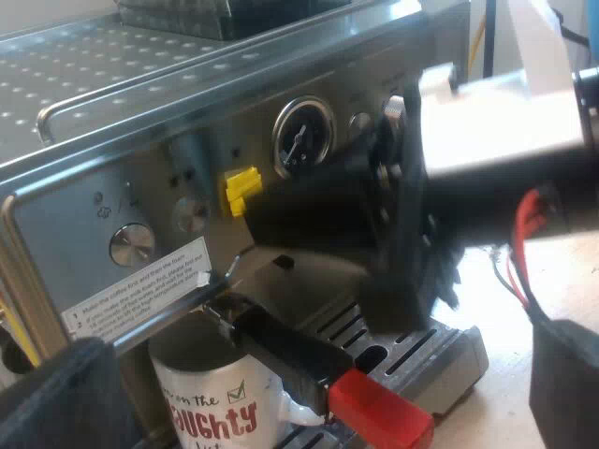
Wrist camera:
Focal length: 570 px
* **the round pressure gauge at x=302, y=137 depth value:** 29.1 centimetres.
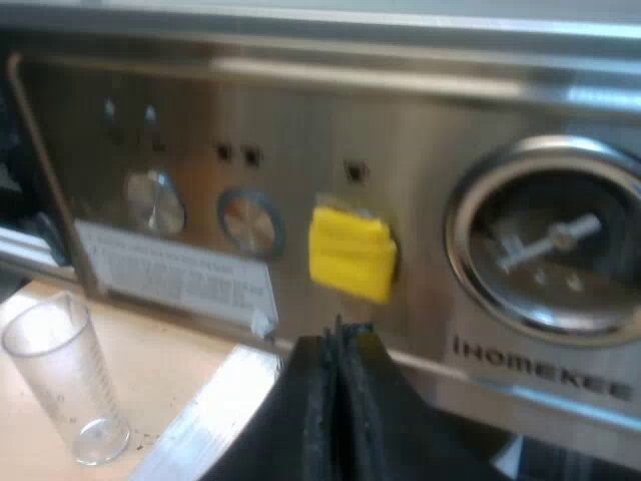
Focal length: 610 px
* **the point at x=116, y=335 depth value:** 54.3 centimetres.
